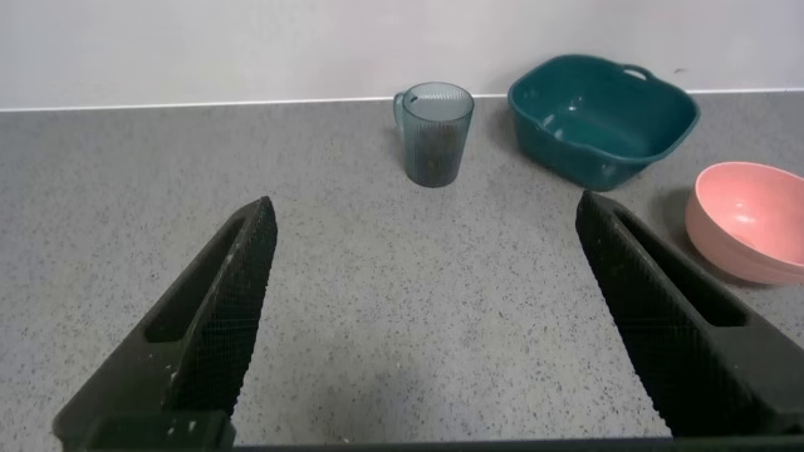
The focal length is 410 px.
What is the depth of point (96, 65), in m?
0.62
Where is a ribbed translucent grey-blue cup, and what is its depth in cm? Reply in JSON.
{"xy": [434, 107], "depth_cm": 51.6}
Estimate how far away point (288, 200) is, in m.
0.52
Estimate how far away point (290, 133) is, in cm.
61.6
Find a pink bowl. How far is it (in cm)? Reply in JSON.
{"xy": [746, 200], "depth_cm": 46.2}
